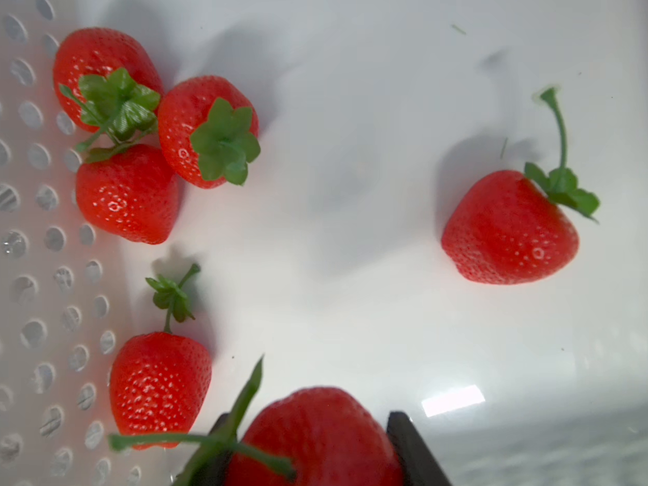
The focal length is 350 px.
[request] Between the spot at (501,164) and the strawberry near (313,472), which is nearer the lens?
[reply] Closer: the strawberry near (313,472)
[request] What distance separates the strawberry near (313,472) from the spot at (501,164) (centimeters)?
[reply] Roughly 13.3 cm in a straight line.
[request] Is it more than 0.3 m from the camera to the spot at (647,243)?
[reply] no
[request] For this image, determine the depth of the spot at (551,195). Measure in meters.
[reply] I'd say 0.120 m.
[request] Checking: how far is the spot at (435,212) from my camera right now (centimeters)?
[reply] 15.3 cm.
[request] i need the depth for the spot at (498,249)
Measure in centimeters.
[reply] Estimated at 12.4 cm.
